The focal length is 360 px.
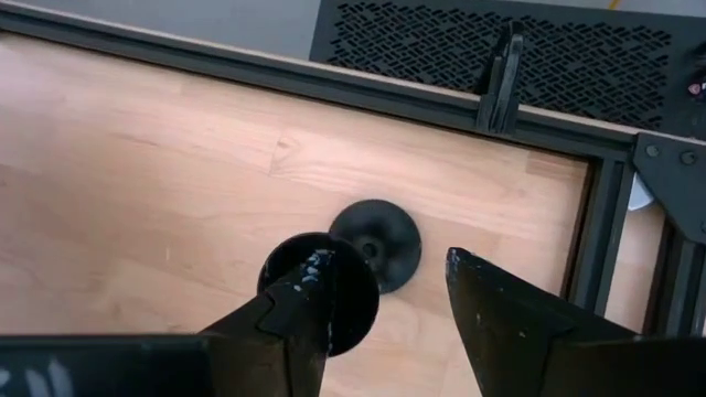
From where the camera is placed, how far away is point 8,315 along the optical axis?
0.29 metres

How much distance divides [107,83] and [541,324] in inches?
14.06

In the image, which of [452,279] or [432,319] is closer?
[452,279]

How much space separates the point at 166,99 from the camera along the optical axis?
290mm

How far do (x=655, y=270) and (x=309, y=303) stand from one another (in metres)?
0.27

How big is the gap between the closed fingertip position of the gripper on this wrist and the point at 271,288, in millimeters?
43

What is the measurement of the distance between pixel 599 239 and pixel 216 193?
0.896ft

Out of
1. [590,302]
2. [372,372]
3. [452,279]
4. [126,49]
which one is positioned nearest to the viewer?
[452,279]

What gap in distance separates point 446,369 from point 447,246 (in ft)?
0.28

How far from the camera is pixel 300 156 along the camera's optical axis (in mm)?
275

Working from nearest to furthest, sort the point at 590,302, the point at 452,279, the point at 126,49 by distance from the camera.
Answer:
the point at 452,279 → the point at 590,302 → the point at 126,49

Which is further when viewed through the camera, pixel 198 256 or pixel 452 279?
pixel 198 256

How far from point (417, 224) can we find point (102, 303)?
256 millimetres

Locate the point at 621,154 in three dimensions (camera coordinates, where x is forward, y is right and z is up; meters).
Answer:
(0.229, 0.173, 0.031)

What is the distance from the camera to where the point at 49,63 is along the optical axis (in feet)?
0.99

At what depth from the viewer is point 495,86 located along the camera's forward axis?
0.23 metres

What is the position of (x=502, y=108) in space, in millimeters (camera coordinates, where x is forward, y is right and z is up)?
(234, 98, 62)

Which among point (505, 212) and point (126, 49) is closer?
point (505, 212)

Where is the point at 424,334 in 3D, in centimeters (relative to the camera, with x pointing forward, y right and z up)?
(25.1, 4.9, -9.4)

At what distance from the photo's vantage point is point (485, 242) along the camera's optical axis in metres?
0.25

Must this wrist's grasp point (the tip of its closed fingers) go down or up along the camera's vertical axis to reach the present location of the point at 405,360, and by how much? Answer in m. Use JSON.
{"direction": "down", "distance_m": 0.093}

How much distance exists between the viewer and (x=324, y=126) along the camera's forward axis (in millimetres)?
275

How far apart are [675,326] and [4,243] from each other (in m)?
0.49

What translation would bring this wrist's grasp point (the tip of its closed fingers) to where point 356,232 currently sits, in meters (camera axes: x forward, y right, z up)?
(0.148, -0.009, -0.003)

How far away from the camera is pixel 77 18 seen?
28.6 cm

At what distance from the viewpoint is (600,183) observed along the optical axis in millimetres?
230

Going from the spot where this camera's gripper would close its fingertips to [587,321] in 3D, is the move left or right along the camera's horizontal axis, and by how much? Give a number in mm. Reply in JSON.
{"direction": "right", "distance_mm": 29}
